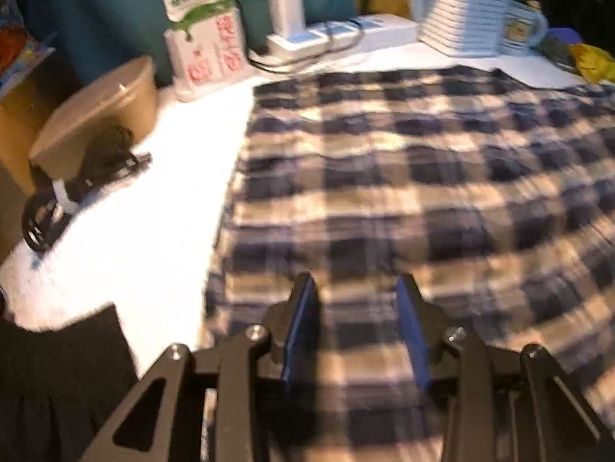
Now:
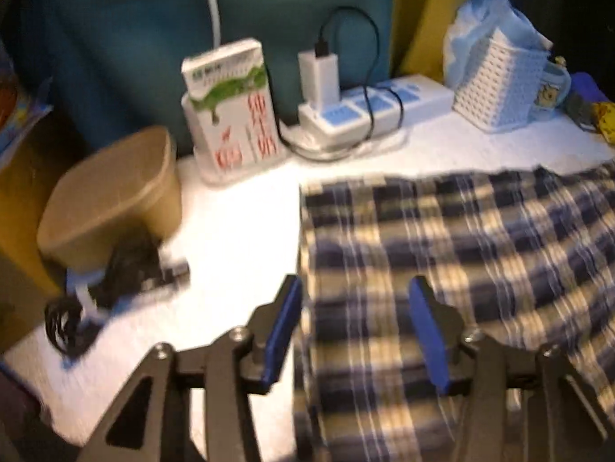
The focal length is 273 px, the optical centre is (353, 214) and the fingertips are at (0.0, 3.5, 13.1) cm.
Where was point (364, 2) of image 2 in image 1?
out of view
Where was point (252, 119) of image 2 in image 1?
[220, 37]
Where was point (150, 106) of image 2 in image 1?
[137, 40]
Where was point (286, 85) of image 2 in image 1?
[257, 20]
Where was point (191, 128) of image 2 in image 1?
[171, 56]
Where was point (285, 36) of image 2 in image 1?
out of view
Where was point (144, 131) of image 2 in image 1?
[130, 61]
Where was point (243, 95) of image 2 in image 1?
[213, 17]
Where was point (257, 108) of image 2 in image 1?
[224, 27]
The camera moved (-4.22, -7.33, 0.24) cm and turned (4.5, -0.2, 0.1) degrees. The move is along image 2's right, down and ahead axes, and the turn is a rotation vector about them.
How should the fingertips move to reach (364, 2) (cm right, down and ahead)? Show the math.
In image 1: out of view, so can't triangulate
Depth by eye ≈ 20.5 cm
Right of the camera ≈ 1.1 cm
Down from the camera ≈ -20.3 cm
From the fingertips = (right, down, depth) - fingertips = (1.1, -20.3, 20.5) - (0.0, 3.5, 13.1) = (1.1, -23.8, 7.4) cm
Between the fingers? no
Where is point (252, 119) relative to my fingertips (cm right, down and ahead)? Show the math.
In image 1: (220, 37)
Lens distortion: too large to triangulate
Depth by eye ≈ 20.9 cm
Right of the camera ≈ -8.5 cm
Down from the camera ≈ -7.9 cm
From the fingertips = (right, down, depth) - fingertips = (-8.5, -7.9, 20.9) - (0.0, 3.5, 13.1) = (-8.5, -11.4, 7.8) cm
Between the fingers? no
